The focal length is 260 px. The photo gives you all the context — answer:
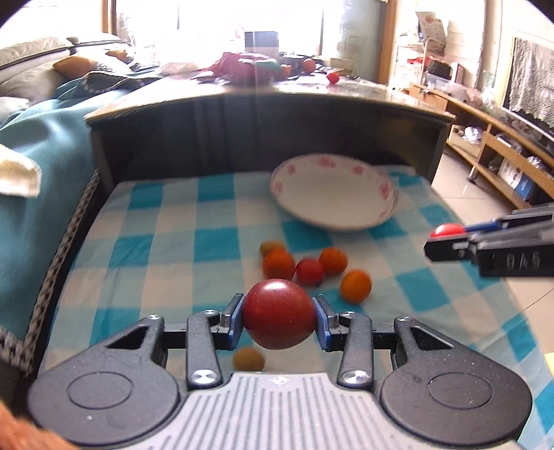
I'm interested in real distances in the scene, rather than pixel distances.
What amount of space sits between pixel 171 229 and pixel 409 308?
290 mm

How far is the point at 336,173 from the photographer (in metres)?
0.388

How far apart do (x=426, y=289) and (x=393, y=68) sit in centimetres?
239.5

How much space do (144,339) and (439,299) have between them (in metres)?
0.278

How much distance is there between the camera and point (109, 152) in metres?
0.323

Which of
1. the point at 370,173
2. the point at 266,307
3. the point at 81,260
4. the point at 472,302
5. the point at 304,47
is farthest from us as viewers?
the point at 304,47

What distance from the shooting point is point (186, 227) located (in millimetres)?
310

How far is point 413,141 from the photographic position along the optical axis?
39.6 cm

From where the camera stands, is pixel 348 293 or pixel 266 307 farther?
pixel 348 293

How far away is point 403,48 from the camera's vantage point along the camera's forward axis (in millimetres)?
1518

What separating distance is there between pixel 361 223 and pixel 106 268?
12.45 inches

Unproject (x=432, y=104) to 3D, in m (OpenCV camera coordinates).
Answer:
(0.979, -0.862, 1.256)

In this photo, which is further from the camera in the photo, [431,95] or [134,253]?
[431,95]

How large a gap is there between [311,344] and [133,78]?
0.742 meters

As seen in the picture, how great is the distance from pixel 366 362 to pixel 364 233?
10.33 inches

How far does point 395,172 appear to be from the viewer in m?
0.415

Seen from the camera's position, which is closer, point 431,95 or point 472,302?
point 472,302

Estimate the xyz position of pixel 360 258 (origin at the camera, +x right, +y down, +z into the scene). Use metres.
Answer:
(0.093, 0.021, 0.284)

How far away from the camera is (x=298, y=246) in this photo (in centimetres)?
29.8

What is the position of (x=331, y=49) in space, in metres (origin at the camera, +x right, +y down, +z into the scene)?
(0.538, -1.952, 2.070)

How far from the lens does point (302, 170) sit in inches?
15.15

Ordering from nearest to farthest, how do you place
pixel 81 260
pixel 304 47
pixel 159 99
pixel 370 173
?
pixel 81 260 → pixel 159 99 → pixel 370 173 → pixel 304 47

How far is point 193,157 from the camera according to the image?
1.181 feet
